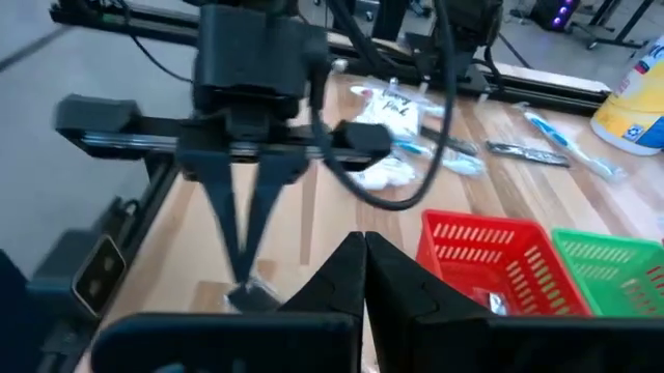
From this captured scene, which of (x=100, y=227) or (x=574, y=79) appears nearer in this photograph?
(x=100, y=227)

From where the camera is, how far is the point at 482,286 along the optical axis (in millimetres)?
306

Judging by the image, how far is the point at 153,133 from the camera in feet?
0.615

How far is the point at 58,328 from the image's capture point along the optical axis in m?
0.222

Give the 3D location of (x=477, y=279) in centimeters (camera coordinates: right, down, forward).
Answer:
(13.5, 8.5, 31.1)

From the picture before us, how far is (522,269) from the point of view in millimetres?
302

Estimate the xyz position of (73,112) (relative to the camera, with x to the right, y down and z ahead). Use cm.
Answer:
(-12.7, -3.7, 16.4)

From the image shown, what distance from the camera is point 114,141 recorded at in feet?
0.605

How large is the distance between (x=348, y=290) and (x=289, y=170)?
136 mm

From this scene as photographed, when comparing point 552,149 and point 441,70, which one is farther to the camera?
point 441,70

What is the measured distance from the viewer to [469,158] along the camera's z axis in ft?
1.418

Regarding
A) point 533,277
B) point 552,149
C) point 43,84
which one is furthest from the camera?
point 43,84

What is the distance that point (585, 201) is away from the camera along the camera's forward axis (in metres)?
0.429

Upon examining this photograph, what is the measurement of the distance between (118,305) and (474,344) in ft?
0.902

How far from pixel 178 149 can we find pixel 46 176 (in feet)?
5.052

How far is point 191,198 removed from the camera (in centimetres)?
32.4

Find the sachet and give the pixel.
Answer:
(254, 300)

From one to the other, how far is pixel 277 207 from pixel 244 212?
3.2 centimetres
